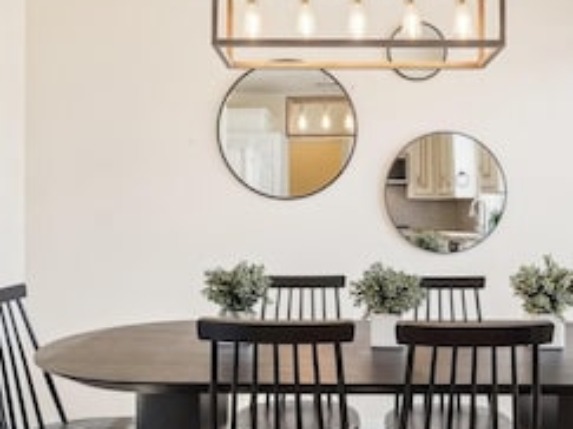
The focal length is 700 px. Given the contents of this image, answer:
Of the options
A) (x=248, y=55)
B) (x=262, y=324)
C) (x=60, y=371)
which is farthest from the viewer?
(x=248, y=55)

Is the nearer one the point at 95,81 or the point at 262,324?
the point at 262,324

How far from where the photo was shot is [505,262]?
3628 millimetres

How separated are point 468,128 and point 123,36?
1.88 meters

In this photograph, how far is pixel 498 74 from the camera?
3626mm

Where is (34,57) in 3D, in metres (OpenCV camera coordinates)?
(-1.31, -0.82, 3.81)

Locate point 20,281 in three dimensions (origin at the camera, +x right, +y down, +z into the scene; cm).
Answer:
(-136, 35, 375)

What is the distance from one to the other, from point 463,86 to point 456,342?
2287 mm

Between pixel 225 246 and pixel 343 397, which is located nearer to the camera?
pixel 343 397

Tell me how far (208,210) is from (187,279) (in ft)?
1.24

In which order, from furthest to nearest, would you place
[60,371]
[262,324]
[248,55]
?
1. [248,55]
2. [60,371]
3. [262,324]

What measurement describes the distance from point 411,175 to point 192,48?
1328 mm

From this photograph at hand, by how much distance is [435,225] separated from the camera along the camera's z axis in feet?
12.0

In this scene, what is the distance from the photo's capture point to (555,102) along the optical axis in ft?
11.9

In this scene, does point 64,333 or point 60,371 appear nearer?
point 60,371

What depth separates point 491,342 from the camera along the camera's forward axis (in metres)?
1.63

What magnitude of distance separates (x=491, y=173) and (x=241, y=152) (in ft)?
4.32

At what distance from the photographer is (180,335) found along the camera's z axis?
2.54 metres

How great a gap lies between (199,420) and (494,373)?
0.92 metres

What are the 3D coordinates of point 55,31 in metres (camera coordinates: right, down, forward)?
(-1.20, -0.96, 3.80)

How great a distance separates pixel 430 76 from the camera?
363 centimetres

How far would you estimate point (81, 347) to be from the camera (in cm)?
238

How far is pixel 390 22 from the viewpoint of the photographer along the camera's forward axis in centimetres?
368
